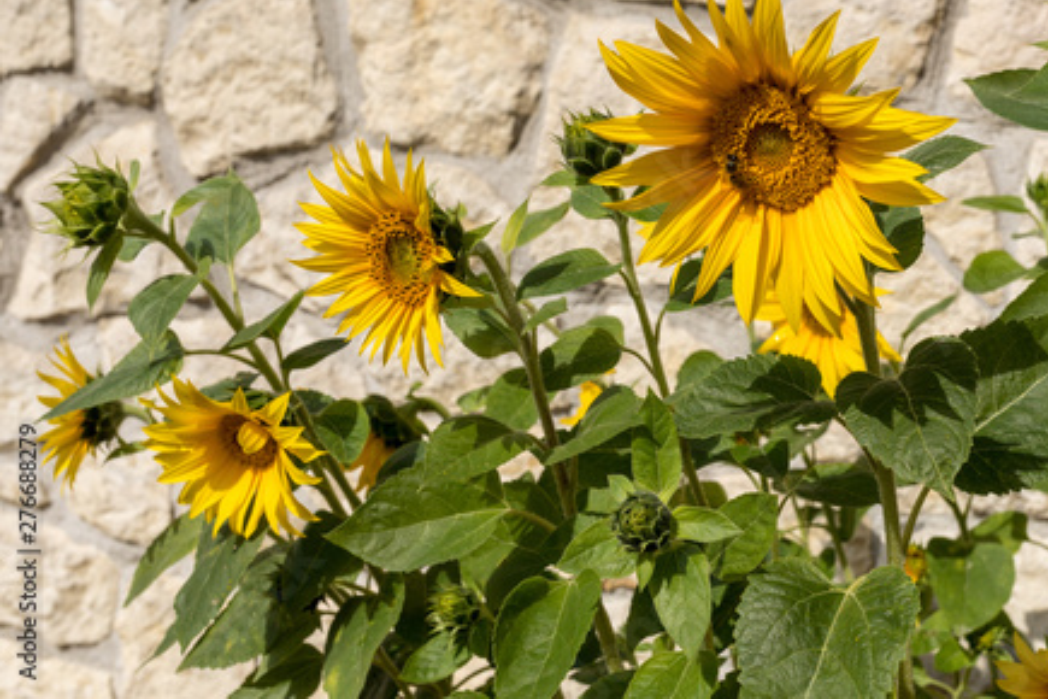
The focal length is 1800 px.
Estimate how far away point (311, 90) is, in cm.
200.7
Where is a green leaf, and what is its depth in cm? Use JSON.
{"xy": [417, 524], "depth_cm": 107.8}
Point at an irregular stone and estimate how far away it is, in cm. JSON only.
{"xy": [251, 66], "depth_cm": 201.9}
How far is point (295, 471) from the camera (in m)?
1.14
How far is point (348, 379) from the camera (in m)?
2.04
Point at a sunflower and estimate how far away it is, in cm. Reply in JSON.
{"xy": [764, 155], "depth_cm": 97.1}
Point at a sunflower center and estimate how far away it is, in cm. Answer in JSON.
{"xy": [772, 148], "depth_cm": 96.7}
